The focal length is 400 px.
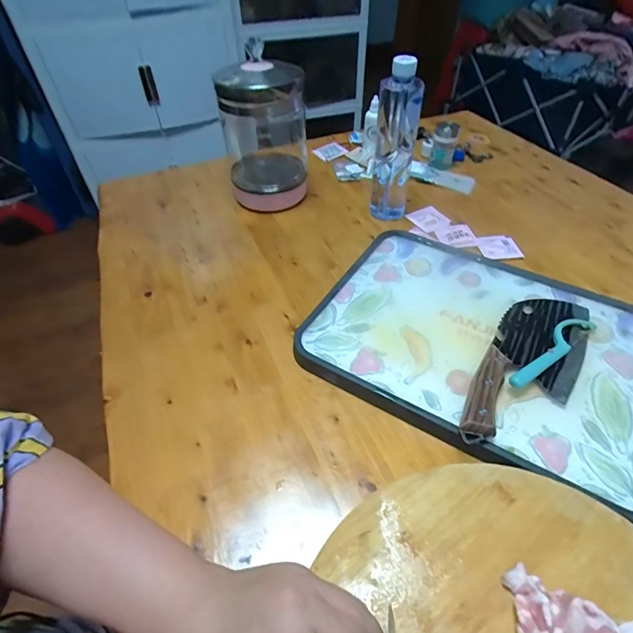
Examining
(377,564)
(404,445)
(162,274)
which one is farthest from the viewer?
(162,274)

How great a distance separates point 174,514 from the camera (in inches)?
14.17

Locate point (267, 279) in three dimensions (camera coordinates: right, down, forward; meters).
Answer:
(-0.072, -0.055, 0.585)

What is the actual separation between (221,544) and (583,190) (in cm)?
83.1

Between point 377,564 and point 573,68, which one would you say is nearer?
point 377,564

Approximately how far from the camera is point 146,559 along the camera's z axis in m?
0.29

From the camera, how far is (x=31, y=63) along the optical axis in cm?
110.1

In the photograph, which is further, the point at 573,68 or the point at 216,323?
the point at 573,68

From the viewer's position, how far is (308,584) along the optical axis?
0.25 m

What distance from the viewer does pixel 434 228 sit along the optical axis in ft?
2.14

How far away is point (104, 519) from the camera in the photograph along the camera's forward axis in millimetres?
306

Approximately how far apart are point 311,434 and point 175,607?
0.624ft

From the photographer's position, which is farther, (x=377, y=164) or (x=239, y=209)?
(x=239, y=209)

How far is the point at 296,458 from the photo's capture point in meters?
0.40

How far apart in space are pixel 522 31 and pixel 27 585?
2.74 meters

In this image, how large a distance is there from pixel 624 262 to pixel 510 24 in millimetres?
2103

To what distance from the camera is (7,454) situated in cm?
30.9

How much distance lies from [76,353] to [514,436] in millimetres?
1594

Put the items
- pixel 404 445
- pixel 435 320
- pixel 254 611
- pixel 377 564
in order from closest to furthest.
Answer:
1. pixel 254 611
2. pixel 377 564
3. pixel 404 445
4. pixel 435 320

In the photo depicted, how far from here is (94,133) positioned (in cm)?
141.3

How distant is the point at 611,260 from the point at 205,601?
679mm

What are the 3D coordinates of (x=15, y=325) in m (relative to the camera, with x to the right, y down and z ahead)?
(-1.181, 0.035, 1.559)

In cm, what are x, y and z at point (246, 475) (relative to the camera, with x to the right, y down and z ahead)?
(-6.9, 15.7, 39.0)
